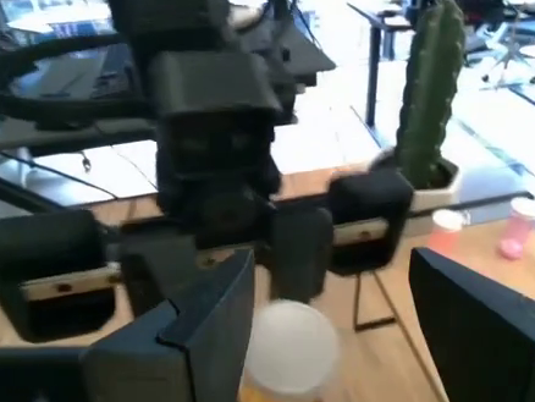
[request] Tell me the along-axis distance from the gripper's tips to the pink bottle seen at (525, 207). In centimeters, please. Round it. Don't use digits.
[reply] Twenty-five centimetres
[request] Relative to my fingertips, how far to the side is the pink bottle seen at (525, 207), in centimeters? Round it. Don't use digits.
[reply] Right by twenty centimetres
